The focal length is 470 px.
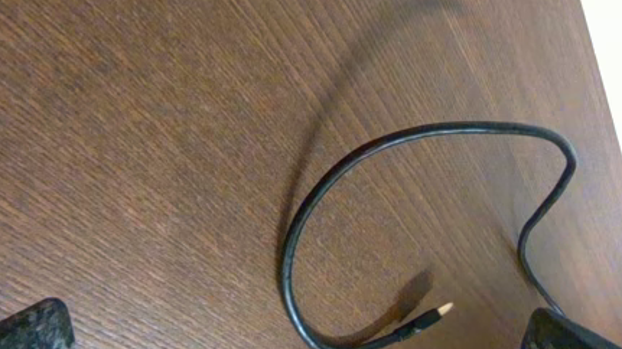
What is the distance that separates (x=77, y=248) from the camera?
159 millimetres

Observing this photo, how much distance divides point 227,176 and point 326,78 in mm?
67

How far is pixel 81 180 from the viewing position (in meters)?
0.157

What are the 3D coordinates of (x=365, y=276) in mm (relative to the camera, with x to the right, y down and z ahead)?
(30, 55, 255)

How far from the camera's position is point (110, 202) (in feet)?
0.536

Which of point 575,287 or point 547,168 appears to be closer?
point 547,168

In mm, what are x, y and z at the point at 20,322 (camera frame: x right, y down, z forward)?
(-49, 25, 79)

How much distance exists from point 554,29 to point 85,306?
36.3 centimetres

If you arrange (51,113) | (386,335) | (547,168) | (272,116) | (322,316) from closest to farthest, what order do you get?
1. (51,113)
2. (272,116)
3. (322,316)
4. (386,335)
5. (547,168)

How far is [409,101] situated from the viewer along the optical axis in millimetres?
257

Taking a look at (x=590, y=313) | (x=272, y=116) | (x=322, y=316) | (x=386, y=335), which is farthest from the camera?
(x=590, y=313)

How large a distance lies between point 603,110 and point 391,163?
0.298m

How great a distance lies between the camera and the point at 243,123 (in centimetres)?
19.3

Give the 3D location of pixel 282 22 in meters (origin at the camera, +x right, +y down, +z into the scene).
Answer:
(-0.012, -0.065, 0.198)

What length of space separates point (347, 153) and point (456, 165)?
97mm

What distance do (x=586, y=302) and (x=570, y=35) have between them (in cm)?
27.5

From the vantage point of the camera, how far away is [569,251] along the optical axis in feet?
1.416

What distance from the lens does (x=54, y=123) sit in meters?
0.149

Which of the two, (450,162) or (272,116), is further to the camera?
(450,162)

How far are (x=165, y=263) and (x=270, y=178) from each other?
0.057m

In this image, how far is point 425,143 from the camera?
0.893ft

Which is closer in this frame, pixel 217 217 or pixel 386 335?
pixel 217 217

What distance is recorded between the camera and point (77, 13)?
148 millimetres
